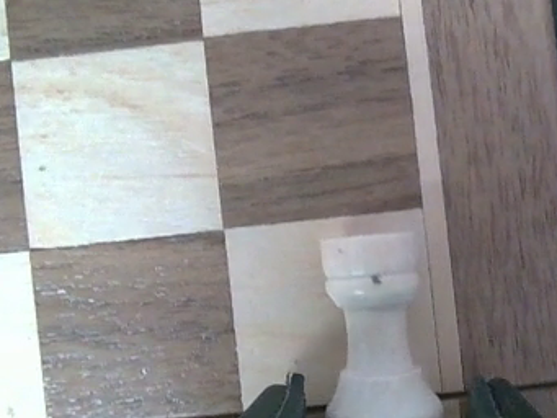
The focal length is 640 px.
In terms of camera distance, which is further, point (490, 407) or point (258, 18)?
point (258, 18)

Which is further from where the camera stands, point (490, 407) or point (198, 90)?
point (198, 90)

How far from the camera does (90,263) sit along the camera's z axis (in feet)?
0.340

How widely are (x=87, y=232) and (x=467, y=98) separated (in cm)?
6.2

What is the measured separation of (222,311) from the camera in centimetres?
10.1

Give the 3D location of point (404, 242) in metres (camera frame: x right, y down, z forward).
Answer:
(0.018, 0.005, 0.089)

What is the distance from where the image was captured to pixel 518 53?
0.093m

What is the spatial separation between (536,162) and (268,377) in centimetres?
5.3

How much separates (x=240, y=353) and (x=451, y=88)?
0.052 meters

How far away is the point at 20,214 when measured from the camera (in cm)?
10.5

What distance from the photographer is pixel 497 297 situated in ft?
0.309

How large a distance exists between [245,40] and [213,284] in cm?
3.8

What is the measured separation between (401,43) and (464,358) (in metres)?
0.049

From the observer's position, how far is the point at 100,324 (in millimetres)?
104

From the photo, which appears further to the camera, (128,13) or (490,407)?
(128,13)

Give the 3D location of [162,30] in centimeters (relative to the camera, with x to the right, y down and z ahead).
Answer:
(-1.8, -2.8, 10.1)

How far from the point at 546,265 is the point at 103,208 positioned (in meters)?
0.069

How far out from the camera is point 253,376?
0.100 m

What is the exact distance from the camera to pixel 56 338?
0.344 feet

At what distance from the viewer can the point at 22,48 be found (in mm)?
105

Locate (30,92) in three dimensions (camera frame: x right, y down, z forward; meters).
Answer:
(-0.038, -0.018, 0.105)
